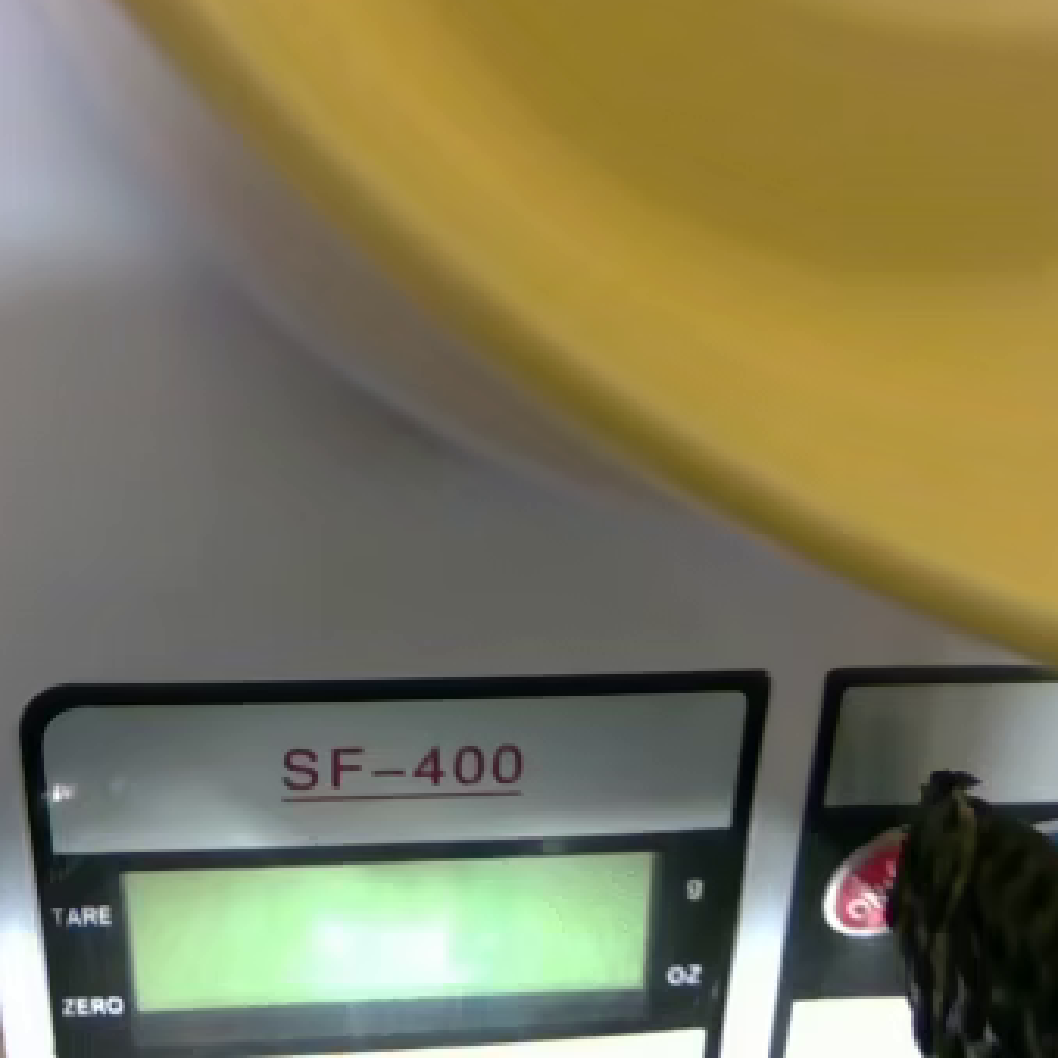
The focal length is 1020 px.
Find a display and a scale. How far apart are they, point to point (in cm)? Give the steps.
Display: pixel (419, 928), depth ~ 9.9 cm
Scale: pixel (454, 747), depth ~ 9.3 cm
Offset in the image plane ~ 1.9 cm
Depth offset = 9.9 - 9.3 = 0.6 cm
Distance = sqrt(offset in the image plane**2 + depth offset**2) = sqrt(1.9**2 + 0.6**2) = 2.0 cm
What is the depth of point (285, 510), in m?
0.086
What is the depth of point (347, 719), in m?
0.091
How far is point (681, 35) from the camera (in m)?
0.085
